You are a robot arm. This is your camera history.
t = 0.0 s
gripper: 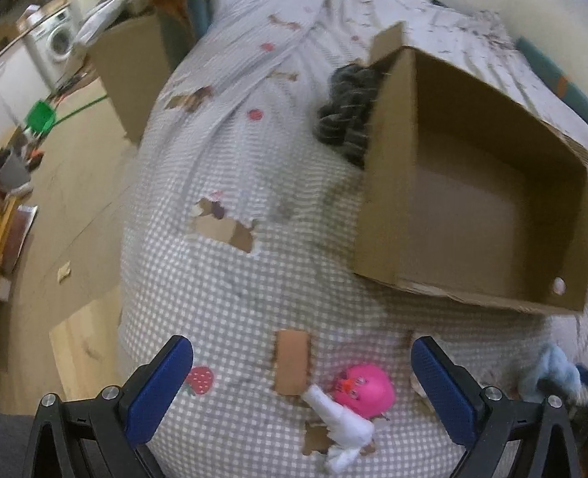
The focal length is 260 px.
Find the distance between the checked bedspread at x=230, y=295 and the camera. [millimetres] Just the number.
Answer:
208
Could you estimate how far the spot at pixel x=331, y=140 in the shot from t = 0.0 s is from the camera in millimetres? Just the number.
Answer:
290
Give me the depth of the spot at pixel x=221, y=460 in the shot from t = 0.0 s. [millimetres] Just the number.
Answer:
137
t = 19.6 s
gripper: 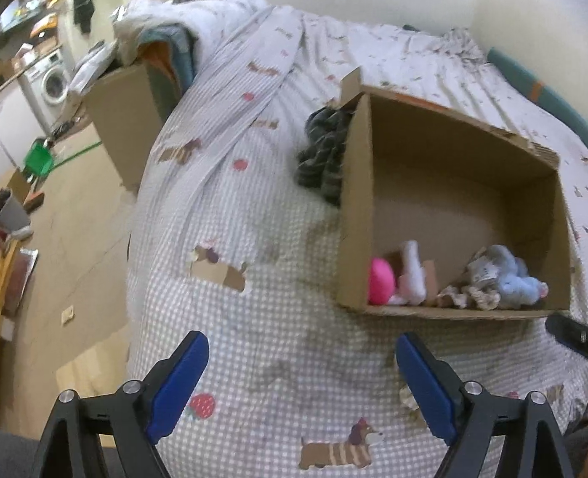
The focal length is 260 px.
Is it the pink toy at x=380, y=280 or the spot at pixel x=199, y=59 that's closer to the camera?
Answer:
pink toy at x=380, y=280
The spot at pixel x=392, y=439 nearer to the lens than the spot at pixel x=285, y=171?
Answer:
Yes.
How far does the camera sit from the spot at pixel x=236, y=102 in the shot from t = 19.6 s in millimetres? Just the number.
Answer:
412
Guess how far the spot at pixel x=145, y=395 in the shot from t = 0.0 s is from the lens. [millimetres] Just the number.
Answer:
62
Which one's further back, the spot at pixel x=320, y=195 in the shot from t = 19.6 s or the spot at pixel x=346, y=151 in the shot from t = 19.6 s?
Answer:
spot at pixel x=320, y=195 in the shot from t = 19.6 s
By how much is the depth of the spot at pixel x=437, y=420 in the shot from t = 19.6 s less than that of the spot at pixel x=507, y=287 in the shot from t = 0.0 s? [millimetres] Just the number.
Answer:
174
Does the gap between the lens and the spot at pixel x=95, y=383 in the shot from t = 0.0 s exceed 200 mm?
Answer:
Yes.
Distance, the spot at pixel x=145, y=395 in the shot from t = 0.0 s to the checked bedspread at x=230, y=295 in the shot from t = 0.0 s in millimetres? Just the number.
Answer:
146
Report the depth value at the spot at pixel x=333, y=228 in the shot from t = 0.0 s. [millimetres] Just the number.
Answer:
245
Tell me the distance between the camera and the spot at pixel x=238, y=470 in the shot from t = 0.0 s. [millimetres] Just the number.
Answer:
134
